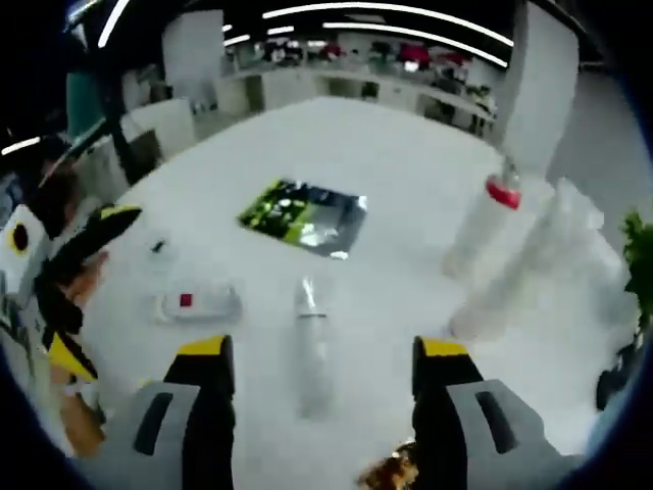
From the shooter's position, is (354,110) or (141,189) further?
(354,110)

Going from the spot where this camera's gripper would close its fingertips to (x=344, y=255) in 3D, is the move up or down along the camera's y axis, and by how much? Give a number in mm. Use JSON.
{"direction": "up", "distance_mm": 41}

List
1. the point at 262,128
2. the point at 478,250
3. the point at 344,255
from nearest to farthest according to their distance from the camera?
1. the point at 478,250
2. the point at 344,255
3. the point at 262,128

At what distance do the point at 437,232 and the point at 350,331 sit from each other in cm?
19.4

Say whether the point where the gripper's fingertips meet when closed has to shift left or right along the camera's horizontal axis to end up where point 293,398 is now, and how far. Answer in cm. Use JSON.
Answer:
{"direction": "left", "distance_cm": 3.8}

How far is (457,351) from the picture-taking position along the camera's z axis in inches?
3.10

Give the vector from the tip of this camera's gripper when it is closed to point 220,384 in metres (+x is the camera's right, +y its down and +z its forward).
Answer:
(-0.054, 0.002, -0.060)

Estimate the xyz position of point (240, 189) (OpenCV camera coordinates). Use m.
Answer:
(-0.140, -0.090, 0.335)

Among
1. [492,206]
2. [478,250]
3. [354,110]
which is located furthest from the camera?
[354,110]

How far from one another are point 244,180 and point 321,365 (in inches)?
12.51

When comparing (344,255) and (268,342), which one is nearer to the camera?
(268,342)

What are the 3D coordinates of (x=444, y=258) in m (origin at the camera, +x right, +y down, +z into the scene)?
(0.157, 0.020, 0.253)

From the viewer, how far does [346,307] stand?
8.35 inches

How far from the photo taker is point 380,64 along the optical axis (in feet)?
9.455

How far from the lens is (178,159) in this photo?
1.404 feet

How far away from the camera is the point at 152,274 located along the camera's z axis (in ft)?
0.726

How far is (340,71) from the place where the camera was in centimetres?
185.1

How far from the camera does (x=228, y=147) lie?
452mm

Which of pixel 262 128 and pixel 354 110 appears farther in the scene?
pixel 354 110

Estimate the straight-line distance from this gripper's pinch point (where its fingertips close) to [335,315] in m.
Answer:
0.080

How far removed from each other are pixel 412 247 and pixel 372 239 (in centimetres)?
5.4

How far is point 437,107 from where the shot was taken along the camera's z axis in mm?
3058

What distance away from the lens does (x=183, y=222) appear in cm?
28.4

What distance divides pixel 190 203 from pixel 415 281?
14.14 inches

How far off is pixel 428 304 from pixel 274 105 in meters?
2.930

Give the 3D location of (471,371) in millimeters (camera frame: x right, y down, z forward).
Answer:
(62, 53, 63)

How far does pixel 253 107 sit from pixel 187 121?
1.766m
